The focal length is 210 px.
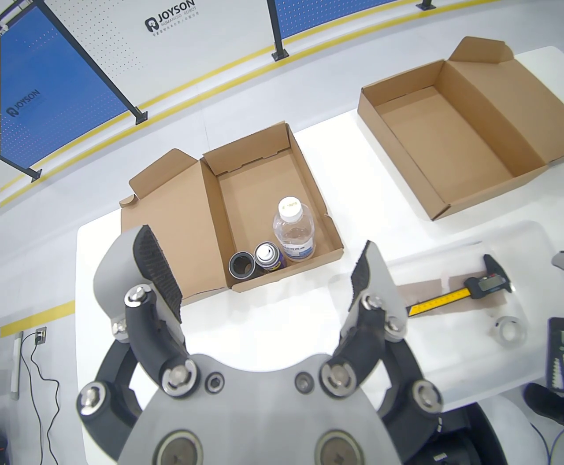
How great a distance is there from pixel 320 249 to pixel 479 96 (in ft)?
1.521

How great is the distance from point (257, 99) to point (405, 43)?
4.399 ft

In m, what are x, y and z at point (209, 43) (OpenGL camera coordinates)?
(-0.494, 1.654, -1.729)

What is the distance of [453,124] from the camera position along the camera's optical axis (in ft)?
1.469

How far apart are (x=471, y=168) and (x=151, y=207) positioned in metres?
0.720

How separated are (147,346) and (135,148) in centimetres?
237.1

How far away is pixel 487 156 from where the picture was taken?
41.0 cm

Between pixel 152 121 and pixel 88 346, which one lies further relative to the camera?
pixel 152 121

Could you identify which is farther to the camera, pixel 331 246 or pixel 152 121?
pixel 152 121

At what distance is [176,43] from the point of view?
1647mm

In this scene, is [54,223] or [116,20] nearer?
[116,20]

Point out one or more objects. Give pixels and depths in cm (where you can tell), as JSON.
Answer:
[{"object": "black cylinder", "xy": [241, 266], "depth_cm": 38.7}, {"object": "spray can", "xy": [266, 254], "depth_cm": 33.6}, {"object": "clear bottle", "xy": [292, 233]}]

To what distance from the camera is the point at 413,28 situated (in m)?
1.680

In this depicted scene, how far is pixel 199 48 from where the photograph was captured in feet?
5.700

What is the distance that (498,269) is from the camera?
0.334 meters

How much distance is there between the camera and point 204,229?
433 mm

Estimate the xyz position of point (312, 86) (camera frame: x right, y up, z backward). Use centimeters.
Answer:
(38.0, 122.8, -169.3)

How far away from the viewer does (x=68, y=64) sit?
152.5cm
